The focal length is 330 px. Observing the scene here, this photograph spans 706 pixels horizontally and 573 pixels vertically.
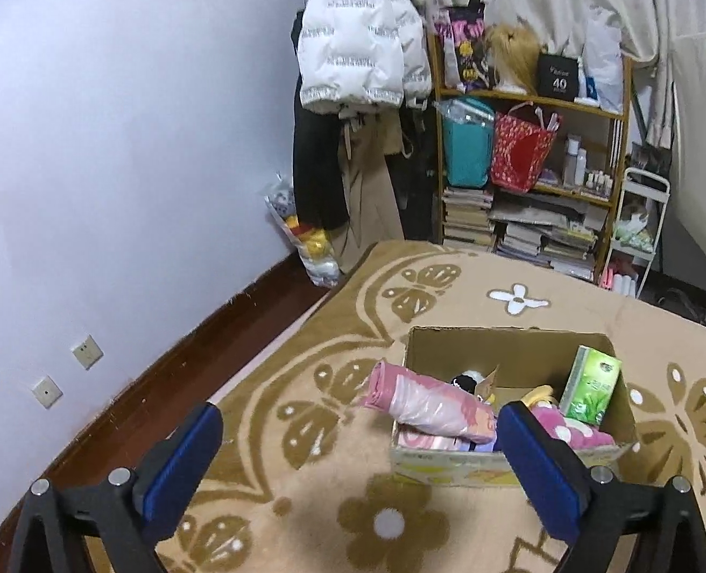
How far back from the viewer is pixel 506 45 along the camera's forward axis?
829 millimetres

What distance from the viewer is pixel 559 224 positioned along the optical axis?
42.55 inches

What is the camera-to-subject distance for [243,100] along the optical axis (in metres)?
1.042

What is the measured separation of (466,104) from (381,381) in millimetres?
1086

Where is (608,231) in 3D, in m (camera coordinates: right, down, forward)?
(0.944, -0.225, 0.953)

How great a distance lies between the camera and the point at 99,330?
83.1 centimetres

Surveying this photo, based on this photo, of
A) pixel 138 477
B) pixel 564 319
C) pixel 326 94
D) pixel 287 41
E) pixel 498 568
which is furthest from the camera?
pixel 287 41

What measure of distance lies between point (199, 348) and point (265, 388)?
858 mm

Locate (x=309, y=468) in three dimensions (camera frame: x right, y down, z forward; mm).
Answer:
(-53, 214, 348)

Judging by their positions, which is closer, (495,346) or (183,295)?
(495,346)

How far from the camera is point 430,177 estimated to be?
1276 mm

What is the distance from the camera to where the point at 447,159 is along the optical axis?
1.125 metres

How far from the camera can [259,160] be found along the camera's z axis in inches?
46.96

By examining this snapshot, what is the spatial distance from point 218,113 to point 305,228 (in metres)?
0.563

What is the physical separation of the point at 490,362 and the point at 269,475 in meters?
0.307

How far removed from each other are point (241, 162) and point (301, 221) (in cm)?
32.8

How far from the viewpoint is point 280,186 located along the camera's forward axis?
1238 millimetres

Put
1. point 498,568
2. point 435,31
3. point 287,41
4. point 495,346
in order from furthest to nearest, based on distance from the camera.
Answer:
point 287,41 → point 435,31 → point 495,346 → point 498,568

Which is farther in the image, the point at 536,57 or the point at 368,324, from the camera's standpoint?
the point at 536,57

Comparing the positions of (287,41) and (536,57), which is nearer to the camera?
(536,57)

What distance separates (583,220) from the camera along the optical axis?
3.484ft

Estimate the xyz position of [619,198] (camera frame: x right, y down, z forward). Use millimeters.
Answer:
(929, -333, 858)

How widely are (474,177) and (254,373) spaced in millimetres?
1007
